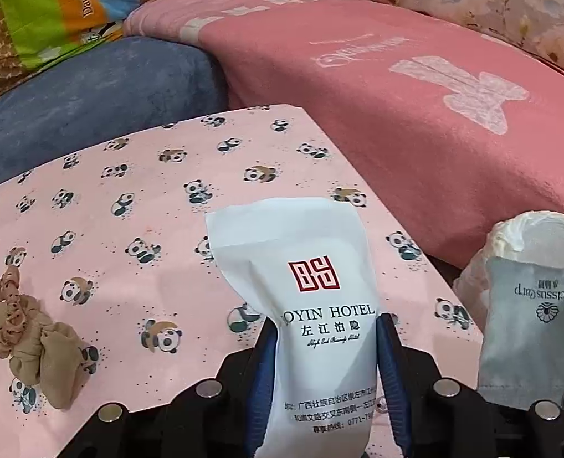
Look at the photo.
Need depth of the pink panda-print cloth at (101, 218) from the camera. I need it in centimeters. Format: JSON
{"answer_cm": 32.9}
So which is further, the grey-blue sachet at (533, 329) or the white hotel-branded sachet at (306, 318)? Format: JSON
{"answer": "grey-blue sachet"}
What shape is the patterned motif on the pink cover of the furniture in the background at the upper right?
A bow shape
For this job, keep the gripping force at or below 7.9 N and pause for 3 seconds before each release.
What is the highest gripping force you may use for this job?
The highest gripping force I may use is 7.9 N.
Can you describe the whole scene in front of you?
You are looking down at a surface with a pink panda-print cover, and a white packet with a red emblem is between your black gripper fingers. A tan, bunched-up item is at the left and a grey-blue sachet is at the right by a white-lined container. Pink and blue fabric-covered furniture is in the background.
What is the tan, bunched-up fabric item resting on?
It is resting on the pink panda-print cover.
